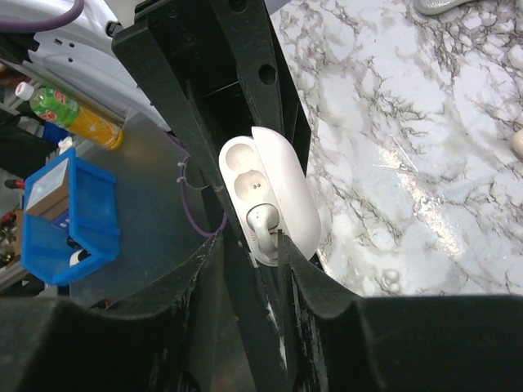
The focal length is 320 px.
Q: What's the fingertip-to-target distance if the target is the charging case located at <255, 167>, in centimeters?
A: 3.5
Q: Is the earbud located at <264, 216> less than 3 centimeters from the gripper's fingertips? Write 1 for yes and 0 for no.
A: 1
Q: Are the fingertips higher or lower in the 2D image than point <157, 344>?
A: higher
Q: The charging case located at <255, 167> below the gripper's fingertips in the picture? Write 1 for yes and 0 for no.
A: 0
